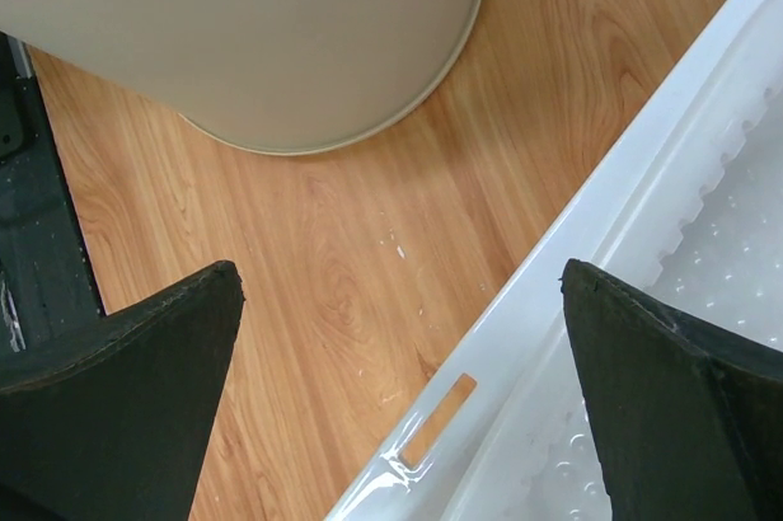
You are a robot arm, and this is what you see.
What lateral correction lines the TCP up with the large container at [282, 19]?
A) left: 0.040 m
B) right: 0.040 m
A)
